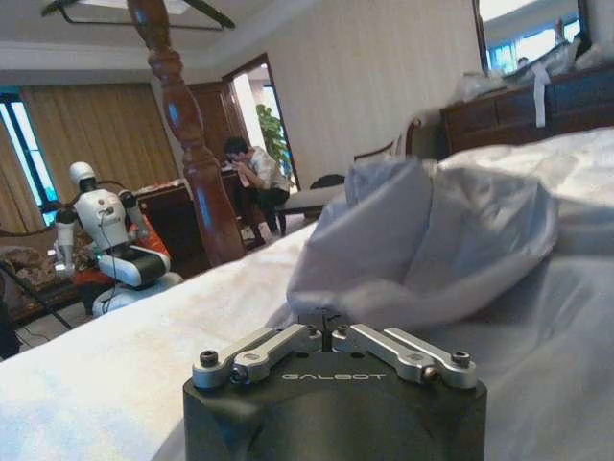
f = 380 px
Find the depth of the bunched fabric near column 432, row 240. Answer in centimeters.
Depth: 29.2 centimeters.
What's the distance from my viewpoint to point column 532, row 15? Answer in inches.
Close to 107.6 inches.
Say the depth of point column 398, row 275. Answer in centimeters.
The depth is 28.6 centimeters.
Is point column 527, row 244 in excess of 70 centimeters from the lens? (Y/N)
N.
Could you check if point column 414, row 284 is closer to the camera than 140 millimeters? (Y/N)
N.
